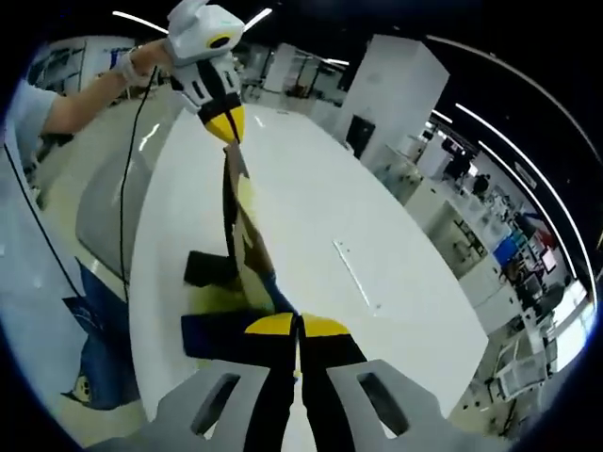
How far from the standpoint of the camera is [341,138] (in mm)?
2032

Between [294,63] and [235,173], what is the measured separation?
668.3cm

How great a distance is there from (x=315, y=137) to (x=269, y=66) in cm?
541.0

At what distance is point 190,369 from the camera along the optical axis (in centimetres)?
25.5

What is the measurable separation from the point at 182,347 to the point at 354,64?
4159 millimetres

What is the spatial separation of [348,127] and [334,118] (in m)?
0.194

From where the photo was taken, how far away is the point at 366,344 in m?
0.405

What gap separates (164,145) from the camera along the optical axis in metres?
0.714

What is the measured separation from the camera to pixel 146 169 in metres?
0.600

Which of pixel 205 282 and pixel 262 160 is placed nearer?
pixel 205 282

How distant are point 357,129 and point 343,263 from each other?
2.466 m

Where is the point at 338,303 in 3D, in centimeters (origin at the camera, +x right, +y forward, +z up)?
(10.3, 47.1, -19.5)

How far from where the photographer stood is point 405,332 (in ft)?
1.492

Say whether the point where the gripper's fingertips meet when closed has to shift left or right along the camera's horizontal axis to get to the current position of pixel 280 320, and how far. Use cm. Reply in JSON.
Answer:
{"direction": "left", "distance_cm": 2.1}

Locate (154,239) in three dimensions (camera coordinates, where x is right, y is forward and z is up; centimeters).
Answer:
(-36.2, 41.2, -3.4)

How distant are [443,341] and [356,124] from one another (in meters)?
2.674

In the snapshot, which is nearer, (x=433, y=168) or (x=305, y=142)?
(x=305, y=142)

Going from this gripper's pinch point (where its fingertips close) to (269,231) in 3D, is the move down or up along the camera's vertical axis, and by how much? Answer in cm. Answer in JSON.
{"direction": "up", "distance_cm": 4.1}

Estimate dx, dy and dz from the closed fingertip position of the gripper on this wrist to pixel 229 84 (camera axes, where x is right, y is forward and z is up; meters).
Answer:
(-0.096, 0.064, 0.232)

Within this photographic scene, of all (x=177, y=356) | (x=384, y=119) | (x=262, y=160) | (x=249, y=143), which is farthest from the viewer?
(x=384, y=119)

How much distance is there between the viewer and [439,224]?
2.276m

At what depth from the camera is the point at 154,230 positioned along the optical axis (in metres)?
0.429

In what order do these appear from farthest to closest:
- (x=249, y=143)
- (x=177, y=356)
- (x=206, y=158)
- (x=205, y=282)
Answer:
1. (x=249, y=143)
2. (x=206, y=158)
3. (x=205, y=282)
4. (x=177, y=356)

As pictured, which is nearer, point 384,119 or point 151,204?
point 151,204

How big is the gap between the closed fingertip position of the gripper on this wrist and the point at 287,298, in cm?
33.2

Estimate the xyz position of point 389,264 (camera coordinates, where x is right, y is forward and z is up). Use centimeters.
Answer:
(32.2, 64.1, -13.3)

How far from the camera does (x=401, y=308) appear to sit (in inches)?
20.33
